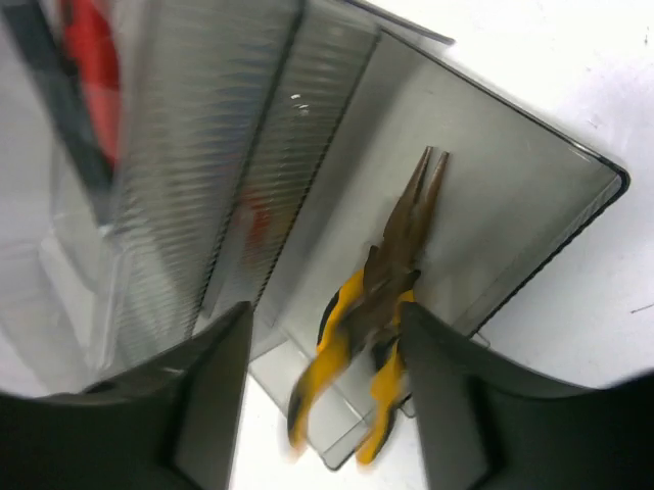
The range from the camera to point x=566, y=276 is 198 mm.
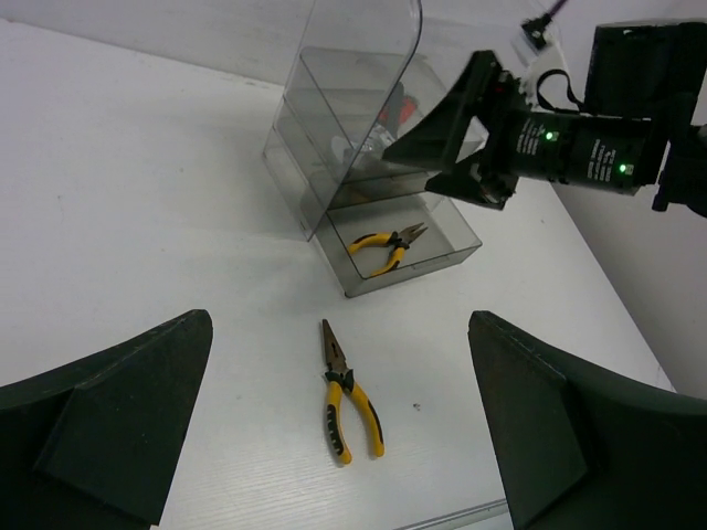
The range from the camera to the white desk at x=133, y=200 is 499 mm.
